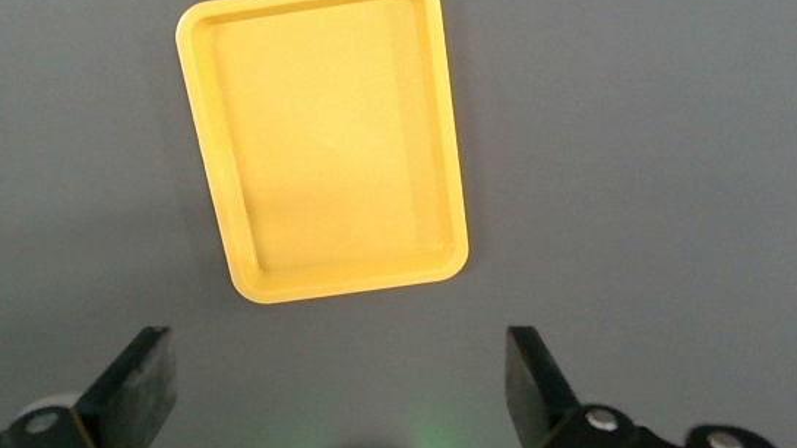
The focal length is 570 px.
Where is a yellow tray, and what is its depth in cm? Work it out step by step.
Location: (319, 85)
Opposite edges: (203, 156), (454, 121)
Apparent span = sqrt((454 - 203)^2 + (156 - 121)^2) = 253 px
Real span: about 26.5 cm
Distance = focal length * real span / apparent span = 570 * 26.5 / 253 = 59.7 cm
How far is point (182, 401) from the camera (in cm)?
70.6
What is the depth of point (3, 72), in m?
0.61
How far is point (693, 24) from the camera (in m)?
0.58
